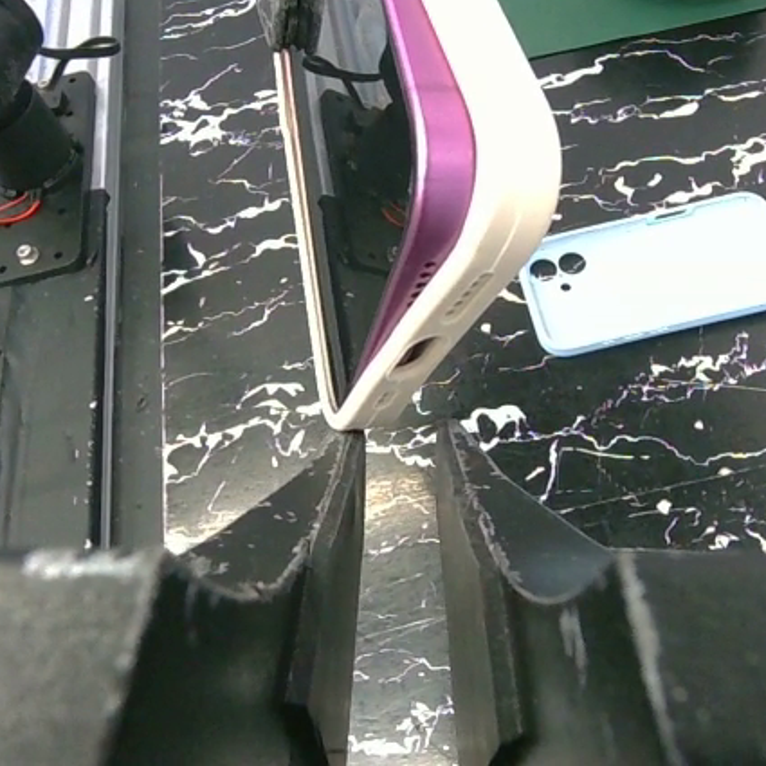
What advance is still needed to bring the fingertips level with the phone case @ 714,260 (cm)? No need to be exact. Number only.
22

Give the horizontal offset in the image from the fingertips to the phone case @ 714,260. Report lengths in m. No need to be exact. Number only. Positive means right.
0.18

